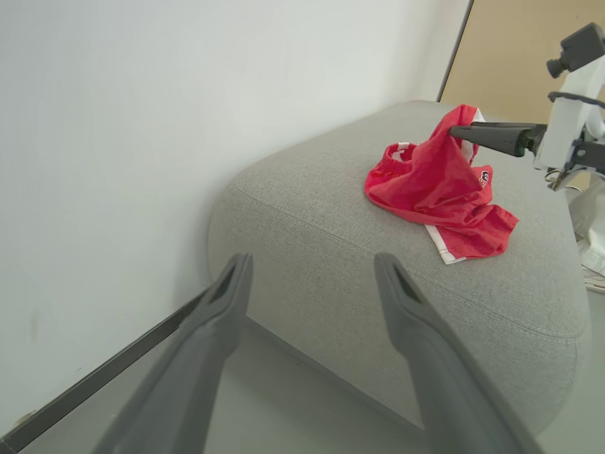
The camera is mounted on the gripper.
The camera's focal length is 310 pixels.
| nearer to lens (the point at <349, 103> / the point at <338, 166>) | The point at <338, 166>. |
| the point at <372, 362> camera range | 39.7 centimetres. |
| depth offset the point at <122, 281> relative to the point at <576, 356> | 16.5 centimetres. |
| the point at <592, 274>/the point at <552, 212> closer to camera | The point at <552, 212>. |
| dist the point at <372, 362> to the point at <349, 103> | 61.0 centimetres. |
